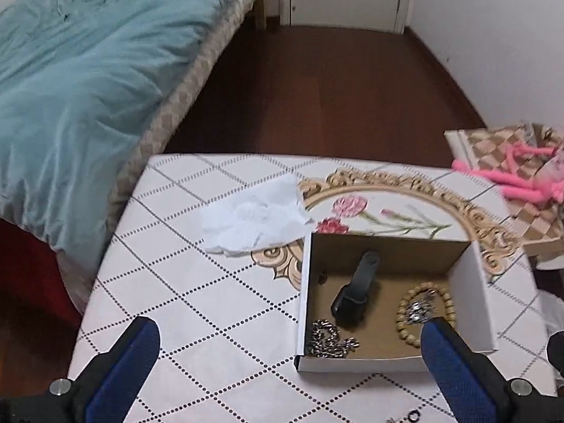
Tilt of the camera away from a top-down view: 39 deg
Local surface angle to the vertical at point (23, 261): 13 deg
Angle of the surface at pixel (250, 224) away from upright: 87 deg
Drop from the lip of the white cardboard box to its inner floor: 6.9 cm
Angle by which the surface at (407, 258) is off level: 86 deg
